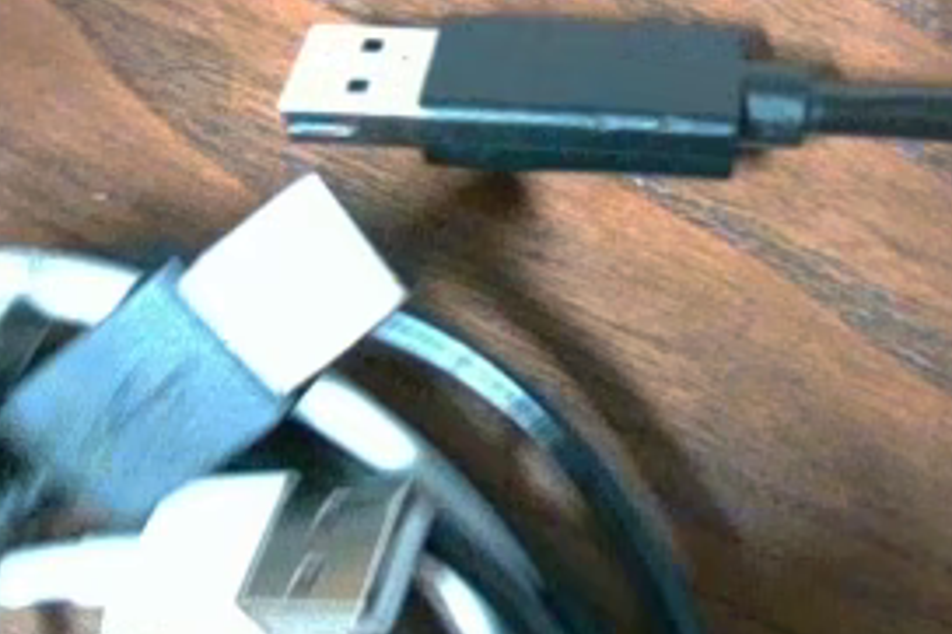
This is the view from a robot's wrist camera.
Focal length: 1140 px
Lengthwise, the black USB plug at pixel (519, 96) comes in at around 0.045 m.
